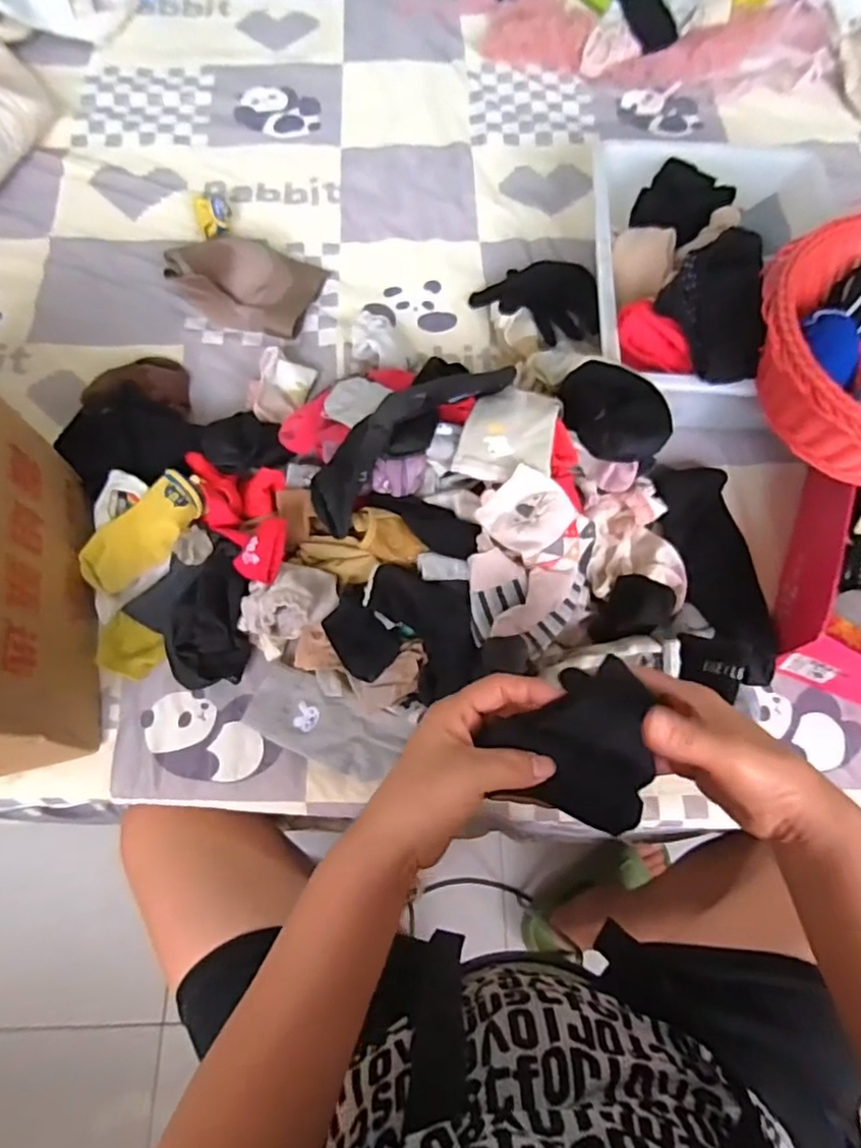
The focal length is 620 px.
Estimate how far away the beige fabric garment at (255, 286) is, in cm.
77.4
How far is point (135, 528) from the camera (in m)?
0.603
